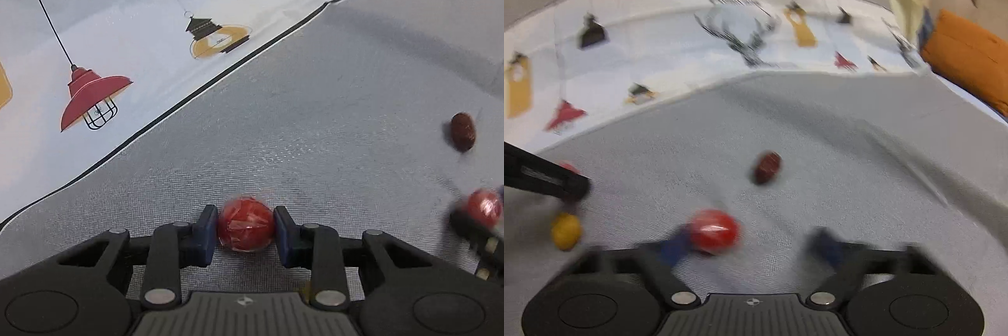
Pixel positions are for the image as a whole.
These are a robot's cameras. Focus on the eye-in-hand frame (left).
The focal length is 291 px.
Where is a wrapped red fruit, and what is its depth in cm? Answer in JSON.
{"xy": [245, 229], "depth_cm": 13.4}
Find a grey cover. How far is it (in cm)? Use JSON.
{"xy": [333, 100], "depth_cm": 22.2}
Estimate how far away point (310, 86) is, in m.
0.233
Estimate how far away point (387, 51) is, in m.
0.253
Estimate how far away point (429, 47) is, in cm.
25.1
